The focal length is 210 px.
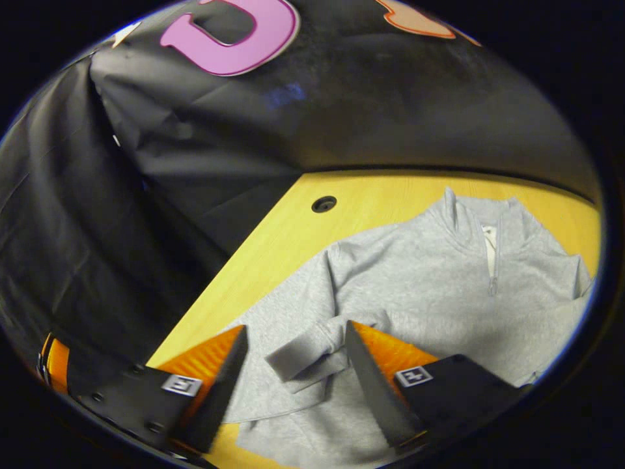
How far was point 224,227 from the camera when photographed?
67.8 cm

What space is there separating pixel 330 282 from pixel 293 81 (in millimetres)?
395

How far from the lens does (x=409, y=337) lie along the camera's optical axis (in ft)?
0.550

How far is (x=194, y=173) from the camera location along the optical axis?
1.685 ft

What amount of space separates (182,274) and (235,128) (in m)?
0.597

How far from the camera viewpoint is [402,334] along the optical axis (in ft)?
0.570

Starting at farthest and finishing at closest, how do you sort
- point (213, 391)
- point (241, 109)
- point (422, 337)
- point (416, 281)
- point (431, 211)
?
point (241, 109) → point (431, 211) → point (416, 281) → point (422, 337) → point (213, 391)

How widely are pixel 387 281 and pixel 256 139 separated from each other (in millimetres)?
444

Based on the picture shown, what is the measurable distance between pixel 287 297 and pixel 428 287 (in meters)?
0.193

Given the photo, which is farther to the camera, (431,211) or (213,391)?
(431,211)

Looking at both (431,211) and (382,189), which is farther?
(382,189)

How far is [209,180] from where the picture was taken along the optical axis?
1.746 ft

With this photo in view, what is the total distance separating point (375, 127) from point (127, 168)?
29.99 inches

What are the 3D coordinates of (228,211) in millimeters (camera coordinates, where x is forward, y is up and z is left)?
(619, 85, 263)

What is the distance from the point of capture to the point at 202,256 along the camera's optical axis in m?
0.679

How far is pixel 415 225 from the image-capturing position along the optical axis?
281 millimetres

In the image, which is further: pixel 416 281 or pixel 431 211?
pixel 431 211

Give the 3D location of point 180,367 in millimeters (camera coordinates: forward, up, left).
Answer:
(68, -76, 63)

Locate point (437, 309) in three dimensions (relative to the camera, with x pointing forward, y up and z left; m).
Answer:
(0.188, -0.091, -0.141)

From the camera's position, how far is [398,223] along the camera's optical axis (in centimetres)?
30.6

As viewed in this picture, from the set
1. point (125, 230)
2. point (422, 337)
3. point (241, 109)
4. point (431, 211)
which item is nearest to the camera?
point (422, 337)

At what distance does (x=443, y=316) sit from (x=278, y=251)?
0.300m

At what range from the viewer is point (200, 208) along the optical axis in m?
0.614
